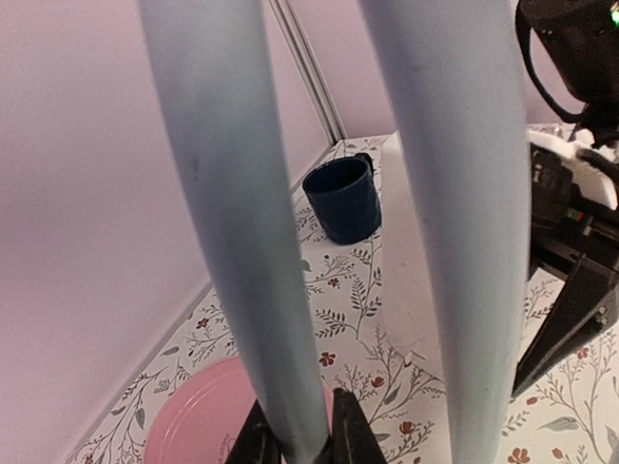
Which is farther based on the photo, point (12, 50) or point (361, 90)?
point (361, 90)

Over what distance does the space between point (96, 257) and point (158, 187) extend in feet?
0.44

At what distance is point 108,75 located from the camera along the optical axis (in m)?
0.40

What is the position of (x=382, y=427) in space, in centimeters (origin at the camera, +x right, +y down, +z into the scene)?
(5.9, 15.9, 26.0)

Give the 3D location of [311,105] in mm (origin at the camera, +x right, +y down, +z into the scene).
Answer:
(5, -275, 753)

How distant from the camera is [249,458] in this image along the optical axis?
0.06m

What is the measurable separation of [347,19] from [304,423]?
2.363ft

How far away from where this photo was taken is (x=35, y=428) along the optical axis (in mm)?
309

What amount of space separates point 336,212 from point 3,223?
40.2cm

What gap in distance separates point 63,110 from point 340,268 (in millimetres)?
399

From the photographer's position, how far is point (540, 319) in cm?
27.2

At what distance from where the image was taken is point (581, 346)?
0.501ft

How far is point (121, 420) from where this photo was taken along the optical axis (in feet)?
1.17

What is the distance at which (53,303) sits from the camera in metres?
0.35

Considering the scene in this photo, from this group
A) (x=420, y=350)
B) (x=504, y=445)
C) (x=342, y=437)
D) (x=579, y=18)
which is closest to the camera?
(x=342, y=437)

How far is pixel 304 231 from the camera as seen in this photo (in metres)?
0.53

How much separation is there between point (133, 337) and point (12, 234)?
21.2 cm

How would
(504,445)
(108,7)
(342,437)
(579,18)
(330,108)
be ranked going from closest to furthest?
(342,437)
(579,18)
(504,445)
(108,7)
(330,108)

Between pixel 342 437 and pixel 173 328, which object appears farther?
pixel 173 328

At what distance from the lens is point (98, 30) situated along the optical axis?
373 mm

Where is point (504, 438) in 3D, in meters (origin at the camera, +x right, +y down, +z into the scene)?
(0.144, 0.153, 0.210)

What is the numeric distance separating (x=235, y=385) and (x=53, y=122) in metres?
0.37

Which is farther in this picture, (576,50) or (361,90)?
(361,90)
